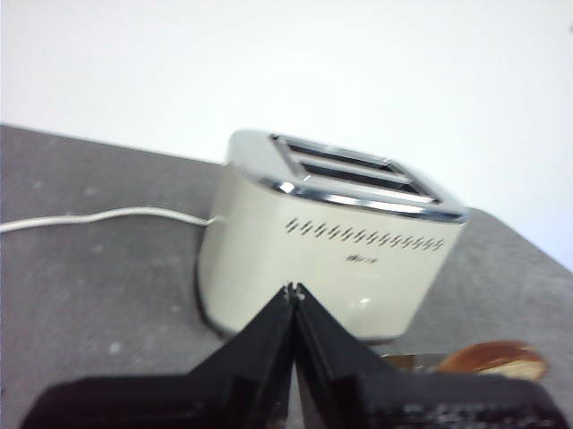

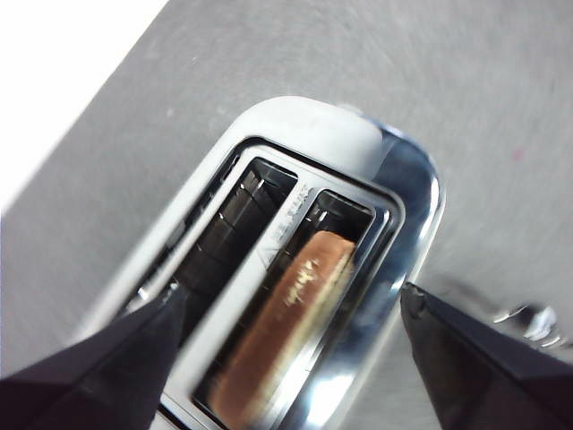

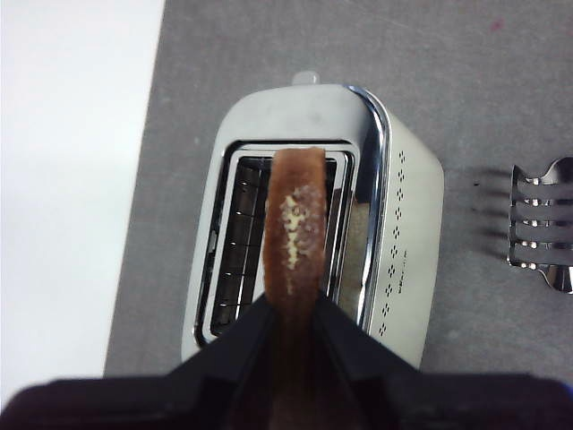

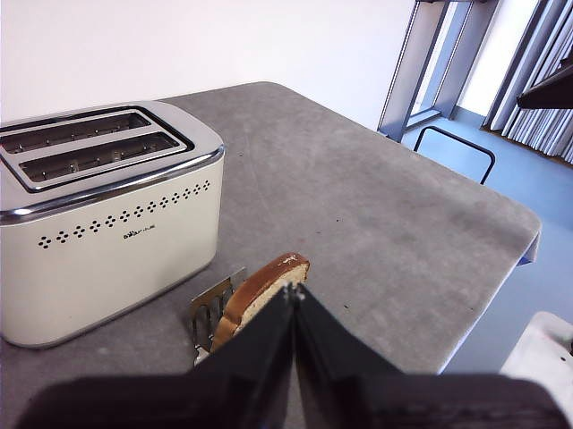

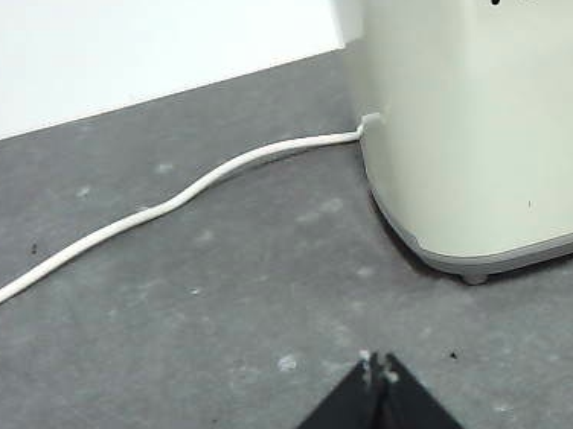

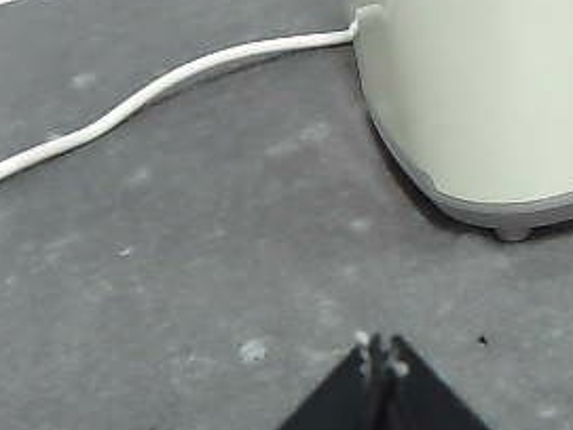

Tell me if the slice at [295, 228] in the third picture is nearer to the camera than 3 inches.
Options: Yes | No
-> No
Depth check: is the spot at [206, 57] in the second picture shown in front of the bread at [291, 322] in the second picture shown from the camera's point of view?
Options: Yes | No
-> No
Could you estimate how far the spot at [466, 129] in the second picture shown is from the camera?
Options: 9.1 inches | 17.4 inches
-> 17.4 inches
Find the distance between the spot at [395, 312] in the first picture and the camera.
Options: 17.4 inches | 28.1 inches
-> 17.4 inches
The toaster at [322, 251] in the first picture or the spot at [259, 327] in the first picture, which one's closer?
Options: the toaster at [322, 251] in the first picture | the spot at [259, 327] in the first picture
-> the spot at [259, 327] in the first picture
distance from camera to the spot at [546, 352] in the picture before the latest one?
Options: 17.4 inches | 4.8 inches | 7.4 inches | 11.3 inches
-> 11.3 inches
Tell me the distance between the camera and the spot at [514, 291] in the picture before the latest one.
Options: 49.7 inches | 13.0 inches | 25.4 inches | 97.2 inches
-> 13.0 inches
